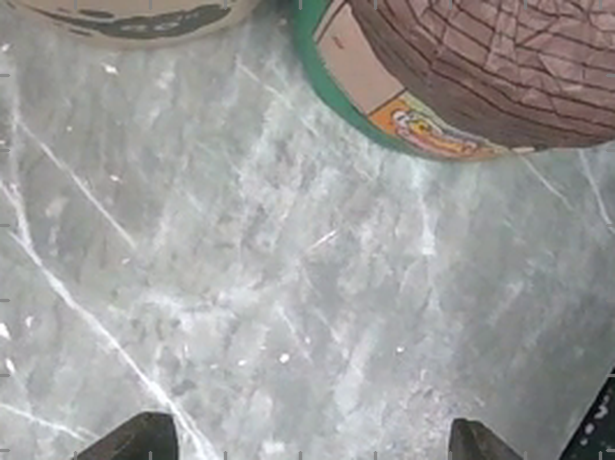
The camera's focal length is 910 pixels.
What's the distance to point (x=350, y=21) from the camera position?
About 249 millimetres.
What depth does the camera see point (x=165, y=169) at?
About 335 millimetres.
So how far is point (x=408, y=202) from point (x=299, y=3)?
About 88 millimetres.
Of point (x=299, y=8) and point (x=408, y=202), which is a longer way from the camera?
Point (x=408, y=202).
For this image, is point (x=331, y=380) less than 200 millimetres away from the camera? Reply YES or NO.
NO.
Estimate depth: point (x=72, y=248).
About 331 millimetres.
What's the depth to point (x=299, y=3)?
About 298 millimetres.
